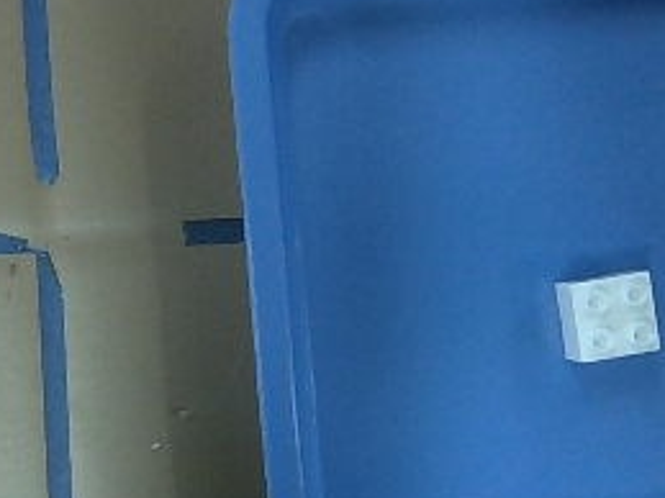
What's the depth to pixel <216, 365>? Answer: about 49.2cm
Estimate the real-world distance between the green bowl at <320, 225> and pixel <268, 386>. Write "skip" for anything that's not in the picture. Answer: skip
